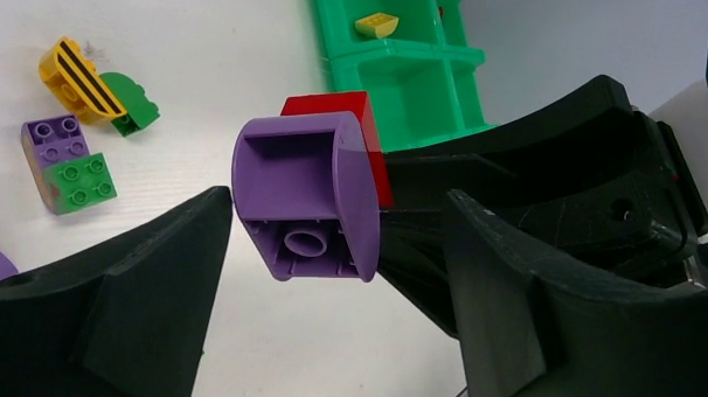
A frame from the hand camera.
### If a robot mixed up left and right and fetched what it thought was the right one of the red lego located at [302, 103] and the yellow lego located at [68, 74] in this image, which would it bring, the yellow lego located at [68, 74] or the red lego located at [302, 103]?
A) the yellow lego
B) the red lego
A

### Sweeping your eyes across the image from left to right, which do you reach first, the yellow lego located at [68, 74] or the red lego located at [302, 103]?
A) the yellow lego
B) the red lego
A

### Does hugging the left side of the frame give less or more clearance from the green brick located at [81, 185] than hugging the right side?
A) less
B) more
A

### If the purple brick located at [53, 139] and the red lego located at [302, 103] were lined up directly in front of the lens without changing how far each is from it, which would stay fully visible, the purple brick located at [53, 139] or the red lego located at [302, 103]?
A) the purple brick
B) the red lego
B

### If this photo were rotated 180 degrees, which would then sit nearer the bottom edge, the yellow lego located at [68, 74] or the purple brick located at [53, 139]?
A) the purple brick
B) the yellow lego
B

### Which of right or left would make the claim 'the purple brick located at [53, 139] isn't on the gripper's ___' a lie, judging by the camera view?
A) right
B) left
B

